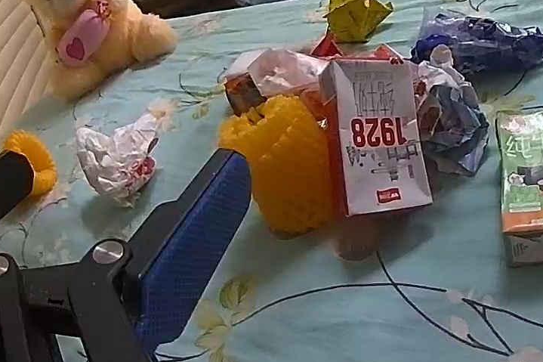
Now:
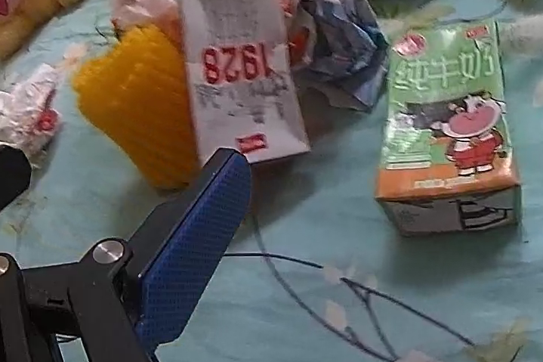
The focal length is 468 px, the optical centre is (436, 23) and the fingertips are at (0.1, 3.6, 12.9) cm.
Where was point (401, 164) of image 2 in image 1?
[519, 208]
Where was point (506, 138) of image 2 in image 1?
out of view
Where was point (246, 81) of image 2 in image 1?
[385, 147]
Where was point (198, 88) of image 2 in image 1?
[348, 149]
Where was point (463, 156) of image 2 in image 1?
out of view
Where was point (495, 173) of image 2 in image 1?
out of view
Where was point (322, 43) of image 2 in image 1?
[440, 120]
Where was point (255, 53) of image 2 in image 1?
[392, 125]
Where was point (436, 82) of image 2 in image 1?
[538, 152]
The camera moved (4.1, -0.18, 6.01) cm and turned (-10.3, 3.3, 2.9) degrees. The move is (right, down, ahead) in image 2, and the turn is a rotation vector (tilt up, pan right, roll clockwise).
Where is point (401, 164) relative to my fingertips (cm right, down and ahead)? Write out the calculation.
In image 1: (519, 208)
Lens distortion: too large to triangulate
Depth ≈ 15.0 cm
Right of the camera ≈ -1.2 cm
Down from the camera ≈ 4.7 cm
From the fingertips = (right, down, depth) - fingertips = (-1.2, 4.7, 15.0) - (0.1, 3.6, 12.9) = (-1.3, 1.1, 2.1) cm
Between the fingers? no
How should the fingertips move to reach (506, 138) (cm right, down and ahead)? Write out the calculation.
In image 1: out of view, so can't triangulate
Depth ≈ 14.9 cm
Right of the camera ≈ 2.3 cm
Down from the camera ≈ 3.8 cm
From the fingertips = (right, down, depth) - fingertips = (2.3, 3.8, 14.9) - (0.1, 3.6, 12.9) = (2.2, 0.2, 2.0) cm
Between the fingers? no
